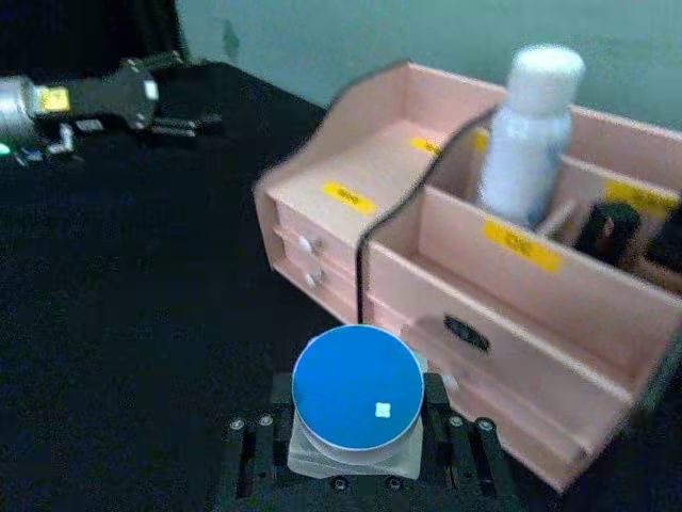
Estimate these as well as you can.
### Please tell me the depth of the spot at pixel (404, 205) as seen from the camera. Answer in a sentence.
The camera is separated from the spot at pixel (404, 205) by 28.3 cm.

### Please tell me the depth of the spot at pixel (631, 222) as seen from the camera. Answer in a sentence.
The camera is separated from the spot at pixel (631, 222) by 22.6 cm.

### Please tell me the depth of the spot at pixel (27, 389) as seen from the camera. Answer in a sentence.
The camera is separated from the spot at pixel (27, 389) by 30.7 cm.

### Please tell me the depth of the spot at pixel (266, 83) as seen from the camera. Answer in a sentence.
The camera is separated from the spot at pixel (266, 83) by 73.6 cm.

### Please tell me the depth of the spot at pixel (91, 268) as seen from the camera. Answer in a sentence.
The camera is separated from the spot at pixel (91, 268) by 40.2 cm.

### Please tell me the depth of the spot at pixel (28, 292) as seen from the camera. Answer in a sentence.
The camera is separated from the spot at pixel (28, 292) by 38.1 cm.

